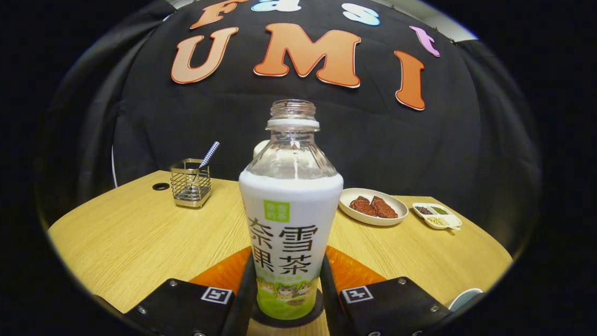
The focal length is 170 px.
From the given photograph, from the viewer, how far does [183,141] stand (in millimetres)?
525

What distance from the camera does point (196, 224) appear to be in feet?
0.875

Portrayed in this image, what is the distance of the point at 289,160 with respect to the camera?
83mm

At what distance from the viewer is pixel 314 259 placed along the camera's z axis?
9.0cm

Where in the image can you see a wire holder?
[190,183]

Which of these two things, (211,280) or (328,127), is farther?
(328,127)

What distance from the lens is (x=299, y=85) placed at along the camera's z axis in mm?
480

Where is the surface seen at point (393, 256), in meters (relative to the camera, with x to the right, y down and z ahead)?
(0.164, 0.166, 0.225)

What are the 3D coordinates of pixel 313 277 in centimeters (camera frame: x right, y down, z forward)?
(1.2, 8.5, 9.6)

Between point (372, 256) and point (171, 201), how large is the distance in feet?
1.452

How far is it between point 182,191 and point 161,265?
0.216m

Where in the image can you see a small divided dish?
[437,215]

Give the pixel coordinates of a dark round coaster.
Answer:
(315, 310)

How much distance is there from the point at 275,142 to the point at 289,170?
22 mm

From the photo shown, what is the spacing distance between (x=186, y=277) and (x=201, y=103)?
0.570 m

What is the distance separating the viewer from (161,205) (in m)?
0.307

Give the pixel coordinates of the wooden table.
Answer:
(129, 239)

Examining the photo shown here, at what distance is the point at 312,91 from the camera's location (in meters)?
0.486

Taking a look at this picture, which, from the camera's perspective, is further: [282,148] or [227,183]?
[227,183]

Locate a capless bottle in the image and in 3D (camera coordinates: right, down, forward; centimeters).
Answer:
(289,217), at (-0.4, 2.6, 7.6)

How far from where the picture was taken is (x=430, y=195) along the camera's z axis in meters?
0.620

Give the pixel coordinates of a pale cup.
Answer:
(468, 297)

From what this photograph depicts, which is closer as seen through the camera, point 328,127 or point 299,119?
point 299,119
